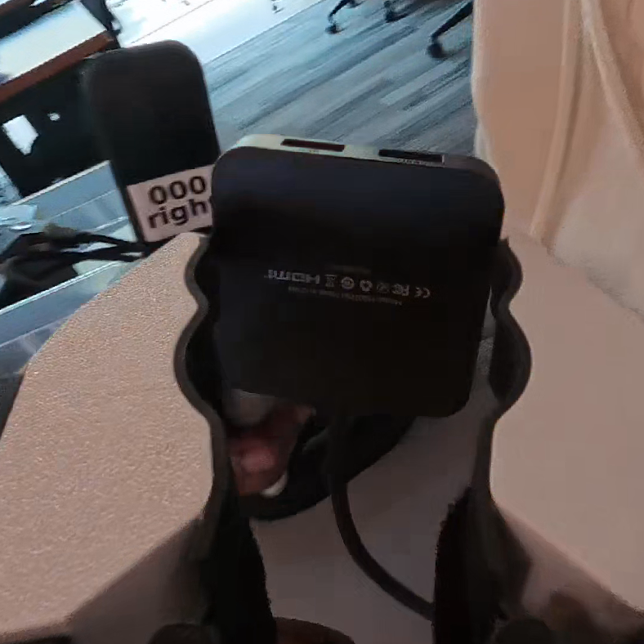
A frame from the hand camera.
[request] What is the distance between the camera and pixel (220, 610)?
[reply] ~28.1 cm
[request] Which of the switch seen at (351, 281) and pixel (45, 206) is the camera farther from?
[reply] Pixel (45, 206)
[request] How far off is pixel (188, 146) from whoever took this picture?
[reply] ~26.6 cm
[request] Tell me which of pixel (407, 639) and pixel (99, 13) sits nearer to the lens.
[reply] Pixel (407, 639)
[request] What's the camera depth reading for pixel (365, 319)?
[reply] ~13.5 cm
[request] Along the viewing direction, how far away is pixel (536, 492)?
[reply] ~7.3 cm
